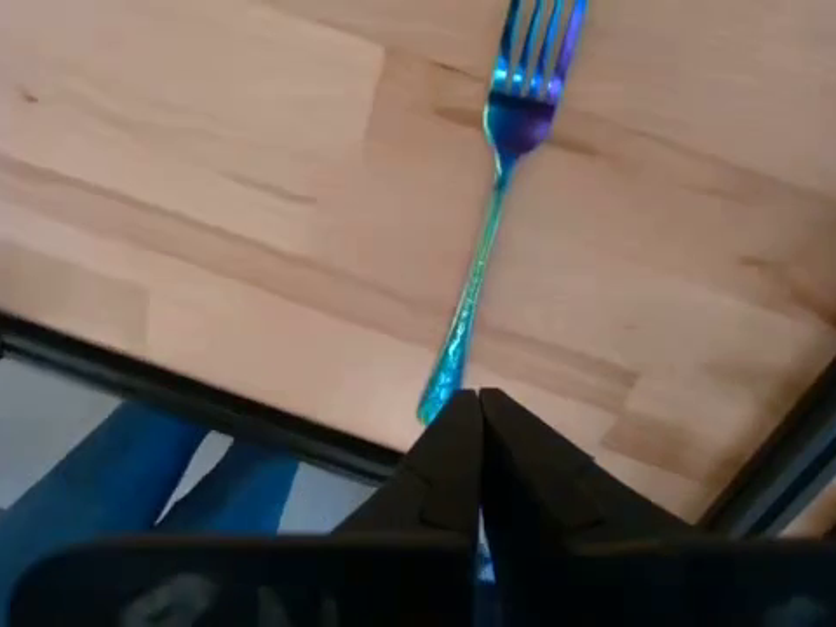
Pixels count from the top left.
Left or right of the gripper: the fork?

right

Robot, how far forward along the tool axis is the fork from your fingertips?

4.7 inches in the pointing direction.

